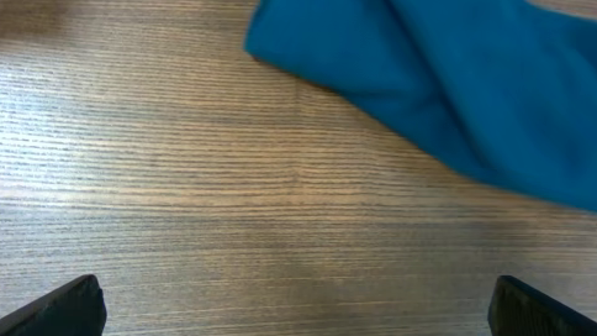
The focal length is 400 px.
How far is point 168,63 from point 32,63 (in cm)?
6.7

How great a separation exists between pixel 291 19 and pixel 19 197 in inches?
6.68

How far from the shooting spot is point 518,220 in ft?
0.82

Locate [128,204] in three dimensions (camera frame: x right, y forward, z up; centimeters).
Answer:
(-8.8, 20.9, -1.9)

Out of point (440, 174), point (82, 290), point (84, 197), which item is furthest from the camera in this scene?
point (440, 174)

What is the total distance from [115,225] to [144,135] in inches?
1.92

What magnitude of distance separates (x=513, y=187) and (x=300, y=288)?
0.14 meters

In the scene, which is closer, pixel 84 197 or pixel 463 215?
pixel 84 197

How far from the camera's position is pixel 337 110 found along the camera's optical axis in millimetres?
230

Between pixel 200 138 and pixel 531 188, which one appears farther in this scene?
pixel 531 188

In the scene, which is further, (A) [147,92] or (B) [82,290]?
(A) [147,92]

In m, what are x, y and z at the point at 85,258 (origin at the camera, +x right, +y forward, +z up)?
(-0.108, 0.204, -0.046)

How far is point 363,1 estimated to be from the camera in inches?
9.11

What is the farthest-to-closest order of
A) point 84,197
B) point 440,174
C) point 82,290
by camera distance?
point 440,174 → point 84,197 → point 82,290

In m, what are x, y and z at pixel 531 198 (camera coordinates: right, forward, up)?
(0.147, 0.251, -0.019)

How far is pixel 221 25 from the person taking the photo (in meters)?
0.22

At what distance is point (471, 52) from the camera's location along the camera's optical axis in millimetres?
234

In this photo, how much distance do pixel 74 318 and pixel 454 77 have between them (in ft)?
0.71

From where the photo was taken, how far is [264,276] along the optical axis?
220mm

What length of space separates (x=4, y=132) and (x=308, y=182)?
0.518 feet

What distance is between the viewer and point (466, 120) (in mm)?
230

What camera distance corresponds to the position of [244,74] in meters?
0.22

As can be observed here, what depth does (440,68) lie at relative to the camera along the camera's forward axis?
228mm
